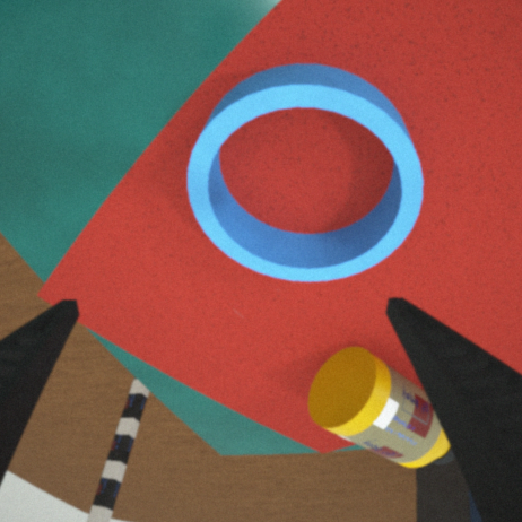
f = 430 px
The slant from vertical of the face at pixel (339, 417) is 0 deg.
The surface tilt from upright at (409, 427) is 43 deg.
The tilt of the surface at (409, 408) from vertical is 20 deg.
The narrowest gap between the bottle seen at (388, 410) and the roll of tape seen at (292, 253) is 3 inches.
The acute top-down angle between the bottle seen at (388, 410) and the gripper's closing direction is 39 deg.
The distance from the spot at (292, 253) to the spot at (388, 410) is 5 inches.
